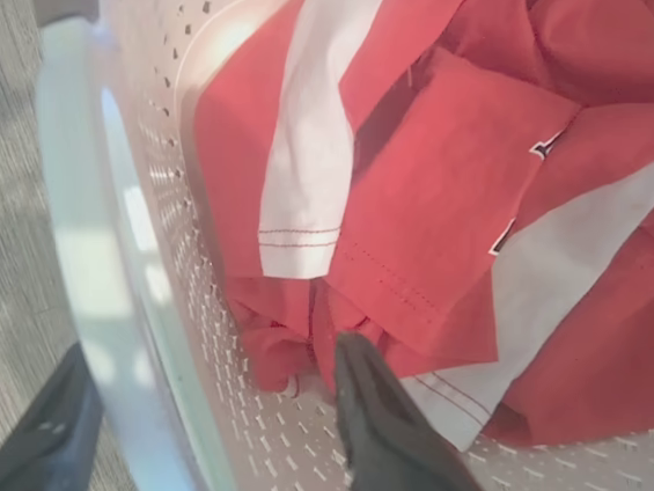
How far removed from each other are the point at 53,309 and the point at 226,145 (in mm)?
120

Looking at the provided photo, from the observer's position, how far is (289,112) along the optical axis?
0.199 metres

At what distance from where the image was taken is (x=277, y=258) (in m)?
0.203

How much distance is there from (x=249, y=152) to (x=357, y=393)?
0.421 feet

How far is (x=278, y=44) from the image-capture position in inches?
7.89

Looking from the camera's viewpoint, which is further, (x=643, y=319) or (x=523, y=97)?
(x=643, y=319)

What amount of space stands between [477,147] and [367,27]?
55mm

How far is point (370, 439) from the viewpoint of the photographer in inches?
3.26

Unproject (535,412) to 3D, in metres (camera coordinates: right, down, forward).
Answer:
(0.074, 0.060, 0.212)

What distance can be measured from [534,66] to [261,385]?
144 mm

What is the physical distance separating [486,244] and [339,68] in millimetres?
77

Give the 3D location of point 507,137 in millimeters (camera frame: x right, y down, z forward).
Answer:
(58, -35, 197)

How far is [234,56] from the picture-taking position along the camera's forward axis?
20.3 cm

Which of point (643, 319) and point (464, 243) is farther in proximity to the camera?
point (643, 319)

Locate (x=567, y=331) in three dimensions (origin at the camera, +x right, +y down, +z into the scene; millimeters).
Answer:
(83, 30, 209)

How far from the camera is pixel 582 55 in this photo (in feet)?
0.657

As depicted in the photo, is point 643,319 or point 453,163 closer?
point 453,163

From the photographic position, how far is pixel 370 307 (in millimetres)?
203

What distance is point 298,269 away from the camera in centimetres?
20.3

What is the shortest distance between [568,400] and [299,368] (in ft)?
0.318

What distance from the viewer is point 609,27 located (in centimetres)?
20.6
